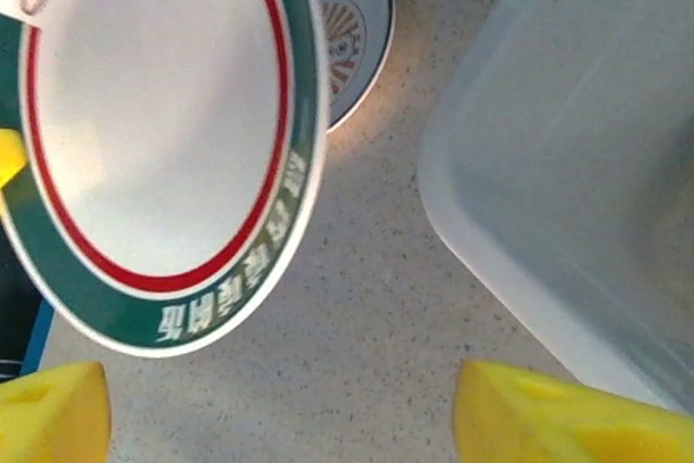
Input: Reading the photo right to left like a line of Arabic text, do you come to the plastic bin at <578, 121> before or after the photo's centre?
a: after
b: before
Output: b
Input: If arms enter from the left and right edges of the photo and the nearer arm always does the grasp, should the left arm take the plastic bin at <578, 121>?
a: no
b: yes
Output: a
